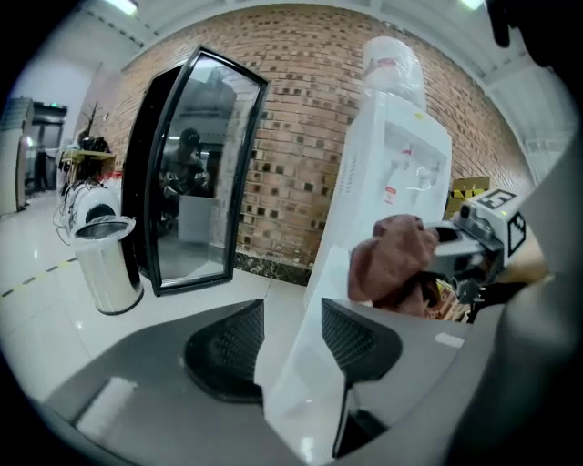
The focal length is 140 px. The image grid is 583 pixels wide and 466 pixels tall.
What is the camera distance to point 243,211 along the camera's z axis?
0.752 metres

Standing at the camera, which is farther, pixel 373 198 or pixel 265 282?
pixel 265 282

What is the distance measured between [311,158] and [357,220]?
497 mm

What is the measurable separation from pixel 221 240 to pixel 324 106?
2.910 ft

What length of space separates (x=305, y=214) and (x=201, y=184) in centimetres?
50.8

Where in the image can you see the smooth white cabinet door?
(301, 381)

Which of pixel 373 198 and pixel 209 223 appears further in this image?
pixel 209 223

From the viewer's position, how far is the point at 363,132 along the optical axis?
1.028 feet

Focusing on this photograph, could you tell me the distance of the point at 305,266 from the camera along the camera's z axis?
783 mm

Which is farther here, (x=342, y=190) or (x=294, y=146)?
(x=294, y=146)

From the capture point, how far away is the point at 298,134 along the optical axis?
0.634 meters

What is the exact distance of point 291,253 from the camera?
2.546ft

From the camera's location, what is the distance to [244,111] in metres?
0.471

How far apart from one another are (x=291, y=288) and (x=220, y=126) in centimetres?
86.5

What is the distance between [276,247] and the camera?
0.777 meters

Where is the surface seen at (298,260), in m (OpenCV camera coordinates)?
(0.043, 0.169, 0.782)

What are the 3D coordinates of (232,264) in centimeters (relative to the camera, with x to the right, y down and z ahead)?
(-28.8, 16.3, 64.2)

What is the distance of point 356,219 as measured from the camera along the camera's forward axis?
0.310 m
